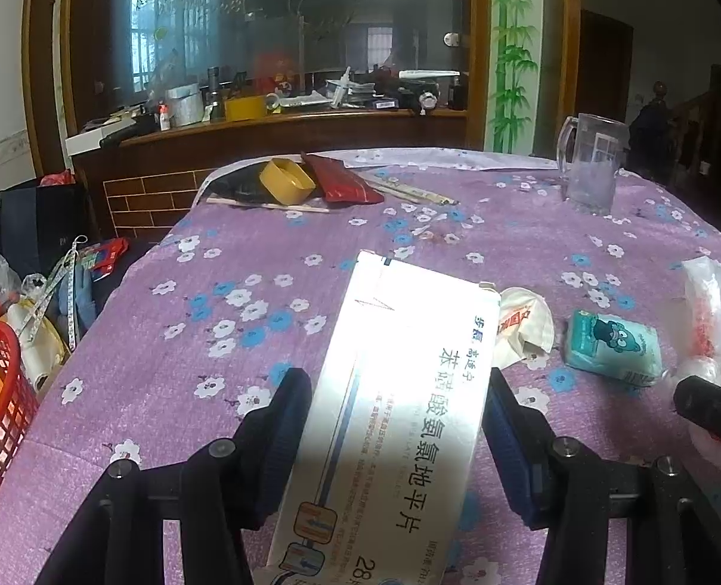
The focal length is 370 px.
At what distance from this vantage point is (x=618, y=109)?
3.268 meters

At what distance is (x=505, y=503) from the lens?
151 millimetres

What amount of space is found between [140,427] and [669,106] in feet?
12.757

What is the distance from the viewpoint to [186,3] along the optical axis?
760 millimetres

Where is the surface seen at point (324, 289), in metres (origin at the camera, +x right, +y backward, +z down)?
(-0.031, -0.318, -0.003)

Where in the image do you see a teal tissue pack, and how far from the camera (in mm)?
[615, 351], 206 mm

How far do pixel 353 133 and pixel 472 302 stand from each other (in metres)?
0.780

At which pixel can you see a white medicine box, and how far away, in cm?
(392, 431), 10.0 cm

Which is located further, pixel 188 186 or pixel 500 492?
pixel 188 186

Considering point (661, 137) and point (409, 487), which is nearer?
point (409, 487)

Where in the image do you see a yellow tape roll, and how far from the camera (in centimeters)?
(287, 181), 45.5 centimeters

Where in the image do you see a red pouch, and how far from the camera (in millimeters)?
(341, 181), 498 millimeters

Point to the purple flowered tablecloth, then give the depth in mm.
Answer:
(254, 264), 358 mm

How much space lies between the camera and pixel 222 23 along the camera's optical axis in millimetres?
795

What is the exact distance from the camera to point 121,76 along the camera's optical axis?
902 mm

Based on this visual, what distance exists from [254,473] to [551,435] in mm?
72

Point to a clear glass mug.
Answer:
(591,169)

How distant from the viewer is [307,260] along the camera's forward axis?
0.361 metres

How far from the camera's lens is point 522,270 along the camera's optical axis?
33.5 centimetres

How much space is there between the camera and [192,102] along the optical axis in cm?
83.2

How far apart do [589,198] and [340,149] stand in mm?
566

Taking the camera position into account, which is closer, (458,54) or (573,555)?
(573,555)

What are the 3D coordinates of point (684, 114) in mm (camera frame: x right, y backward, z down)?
(2553, -1791, -1426)
